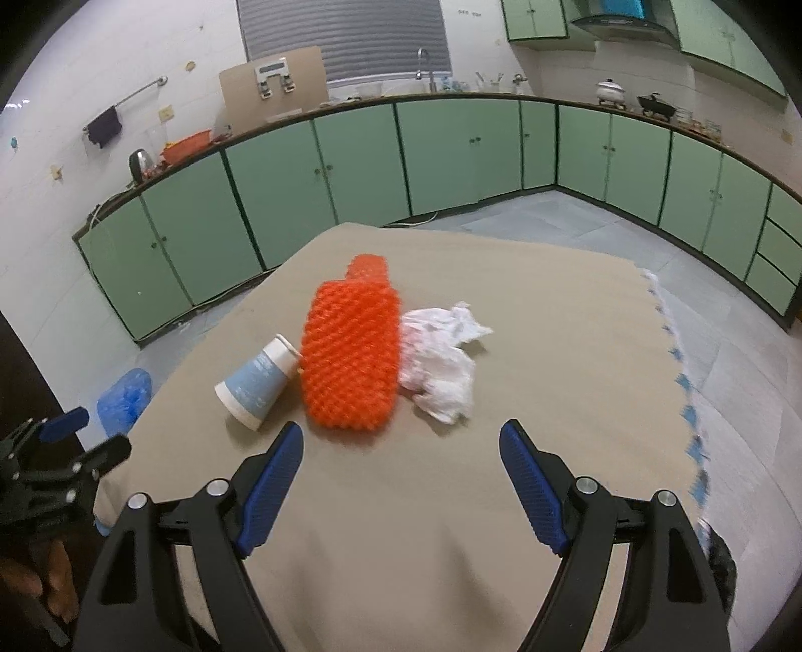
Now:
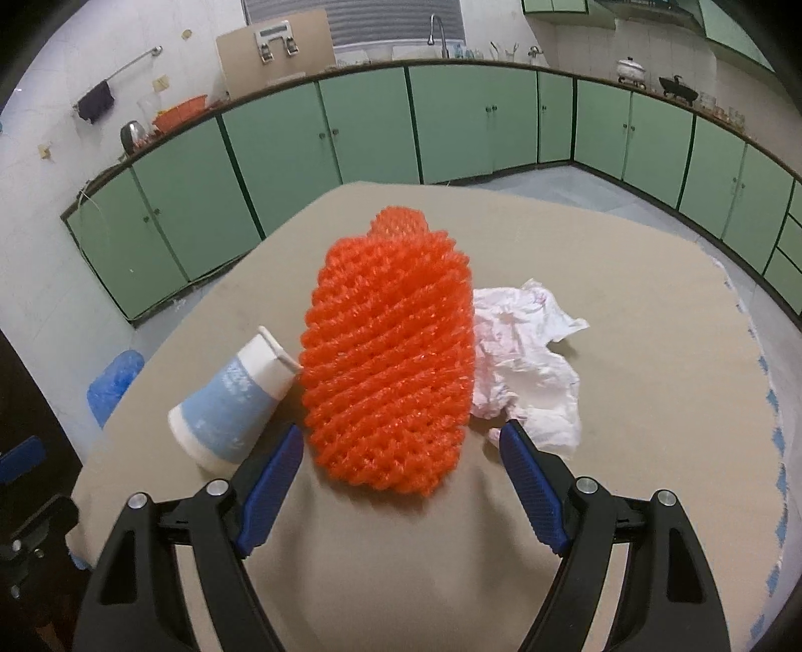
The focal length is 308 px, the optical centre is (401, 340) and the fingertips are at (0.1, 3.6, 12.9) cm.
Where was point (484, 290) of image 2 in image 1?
[418, 310]
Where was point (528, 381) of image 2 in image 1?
[435, 364]
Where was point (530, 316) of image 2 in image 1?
[445, 326]
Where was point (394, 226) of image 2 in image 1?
[361, 270]
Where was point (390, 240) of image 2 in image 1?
[351, 282]
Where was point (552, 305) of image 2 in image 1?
[467, 318]
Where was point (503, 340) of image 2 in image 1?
[425, 341]
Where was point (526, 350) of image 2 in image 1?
[438, 346]
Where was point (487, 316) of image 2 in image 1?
[417, 326]
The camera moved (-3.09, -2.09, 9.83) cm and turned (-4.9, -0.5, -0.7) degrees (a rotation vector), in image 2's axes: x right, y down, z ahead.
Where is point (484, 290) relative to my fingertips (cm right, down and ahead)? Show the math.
Same point in image 1: (418, 310)
Lens distortion: small
With the camera's turn undone = (418, 310) rotated by (4.9, 0.5, 0.7) degrees = (421, 283)
Parallax in x = 421 - 484 = -63 px
Pixels from centre = 421 - 401 = 20 px
Depth = (focal length * move right - pixels from centre * move ahead) / parallax = (308 * (-3.09) - 20 * 9.83) / (-63) = (-951.72 - 196.6) / (-63) = -1148.32 / (-63) = 18.2 cm
Right of the camera: about 5.1 cm
Down from the camera: about -3.1 cm
Offset = (right, down, depth) - fingertips = (5.1, -3.1, 18.2) - (0.1, 3.6, 12.9) = (5.0, -6.7, 5.3) cm
Would closing now pinch that exact spot? no
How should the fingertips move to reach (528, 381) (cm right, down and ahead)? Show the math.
Same point in image 1: (435, 364)
Lens distortion: too large to triangulate
Estimated depth: about 13.5 cm
Right of the camera: about 6.0 cm
Down from the camera: about 1.9 cm
Offset = (right, down, depth) - fingertips = (6.0, 1.9, 13.5) - (0.1, 3.6, 12.9) = (5.9, -1.7, 0.6) cm
Would closing now pinch that exact spot? no
